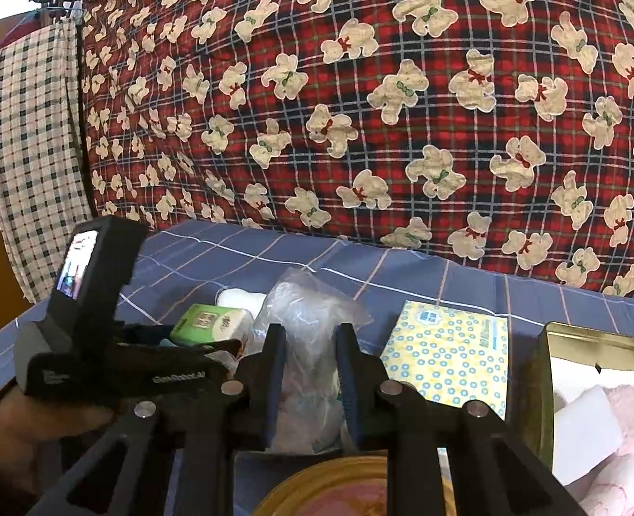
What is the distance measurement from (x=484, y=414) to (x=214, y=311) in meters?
0.242

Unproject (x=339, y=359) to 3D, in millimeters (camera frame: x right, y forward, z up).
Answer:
(9, 103, -38)

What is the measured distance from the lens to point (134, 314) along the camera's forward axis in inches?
11.99

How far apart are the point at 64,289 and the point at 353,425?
165 mm

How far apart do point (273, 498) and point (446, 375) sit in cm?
12.3

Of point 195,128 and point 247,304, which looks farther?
point 195,128

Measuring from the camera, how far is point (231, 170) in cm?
47.0

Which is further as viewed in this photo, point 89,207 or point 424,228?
point 89,207

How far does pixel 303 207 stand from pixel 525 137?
13.32 inches

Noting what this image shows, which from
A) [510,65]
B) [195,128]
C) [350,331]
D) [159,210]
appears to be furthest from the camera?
[159,210]

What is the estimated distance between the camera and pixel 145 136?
59.0cm

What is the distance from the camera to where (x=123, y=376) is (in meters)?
0.118

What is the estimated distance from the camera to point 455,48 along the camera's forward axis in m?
0.235

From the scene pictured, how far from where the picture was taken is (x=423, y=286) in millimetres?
333

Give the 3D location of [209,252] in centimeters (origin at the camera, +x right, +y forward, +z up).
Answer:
(-17.7, 45.0, 1.0)

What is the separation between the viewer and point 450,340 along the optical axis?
0.590 feet

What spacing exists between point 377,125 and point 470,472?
357 mm

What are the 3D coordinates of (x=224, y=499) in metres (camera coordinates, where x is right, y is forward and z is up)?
(-0.019, 0.041, -0.050)

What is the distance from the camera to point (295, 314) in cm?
12.4

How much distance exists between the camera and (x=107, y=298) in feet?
0.398

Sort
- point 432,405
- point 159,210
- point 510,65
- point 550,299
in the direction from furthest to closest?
point 159,210, point 550,299, point 510,65, point 432,405

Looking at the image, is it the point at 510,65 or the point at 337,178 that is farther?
the point at 337,178

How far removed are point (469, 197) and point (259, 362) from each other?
0.337m
